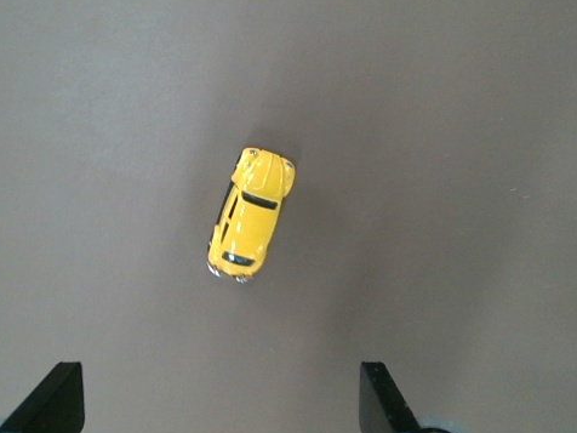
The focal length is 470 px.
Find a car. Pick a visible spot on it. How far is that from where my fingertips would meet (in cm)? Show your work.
Where the fingertips would meet: pixel (222, 371), depth ≈ 16.4 cm
Car: pixel (249, 215), depth ≈ 36.8 cm
Forward = object depth - fingertip depth = 36.8 - 16.4 = 20.4 cm
Right of the fingertips ≈ 0.8 cm
Down from the fingertips ≈ -4.5 cm
Total distance = √(forward² + right² + down²) = √(20.4² + 0.8² + (-4.5)²) = 20.9 cm
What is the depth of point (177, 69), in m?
0.38
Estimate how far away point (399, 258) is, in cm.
42.8
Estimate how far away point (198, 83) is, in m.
0.38
